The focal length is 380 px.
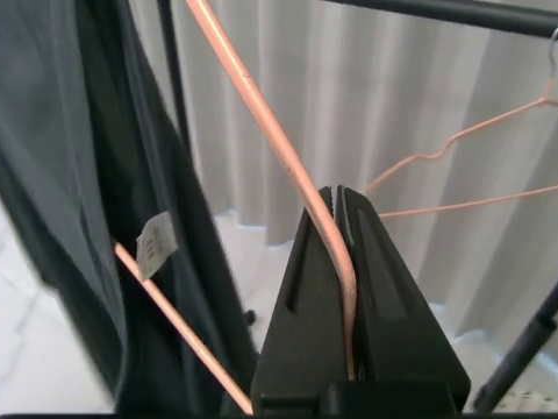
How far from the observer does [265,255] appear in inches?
64.71

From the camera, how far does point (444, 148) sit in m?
1.019

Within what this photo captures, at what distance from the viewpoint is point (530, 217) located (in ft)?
3.191

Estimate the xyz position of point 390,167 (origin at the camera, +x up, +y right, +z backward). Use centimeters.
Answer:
(13.7, 35.9, -118.3)

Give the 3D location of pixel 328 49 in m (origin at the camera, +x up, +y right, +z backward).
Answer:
(0.474, 0.148, -1.097)

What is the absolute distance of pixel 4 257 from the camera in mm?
1620

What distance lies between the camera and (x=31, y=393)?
3.834ft

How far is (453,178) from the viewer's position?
41.99 inches

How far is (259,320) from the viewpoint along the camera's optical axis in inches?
54.15

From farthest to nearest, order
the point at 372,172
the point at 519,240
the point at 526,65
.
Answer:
1. the point at 372,172
2. the point at 519,240
3. the point at 526,65

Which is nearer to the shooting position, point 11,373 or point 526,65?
point 526,65

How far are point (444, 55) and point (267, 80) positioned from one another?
0.571 metres

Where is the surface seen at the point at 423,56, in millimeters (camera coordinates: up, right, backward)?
(402, 381, -953)

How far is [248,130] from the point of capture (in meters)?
1.461

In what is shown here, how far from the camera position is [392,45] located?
97.9cm

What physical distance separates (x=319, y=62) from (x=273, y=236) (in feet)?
2.582

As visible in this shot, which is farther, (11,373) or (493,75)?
(11,373)

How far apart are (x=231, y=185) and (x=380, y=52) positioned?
932 mm

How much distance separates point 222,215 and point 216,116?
0.507m

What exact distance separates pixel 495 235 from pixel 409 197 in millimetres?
286

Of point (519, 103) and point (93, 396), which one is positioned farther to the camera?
point (93, 396)

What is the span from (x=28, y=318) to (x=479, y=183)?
1587mm

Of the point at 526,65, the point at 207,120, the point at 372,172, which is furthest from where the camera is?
the point at 207,120
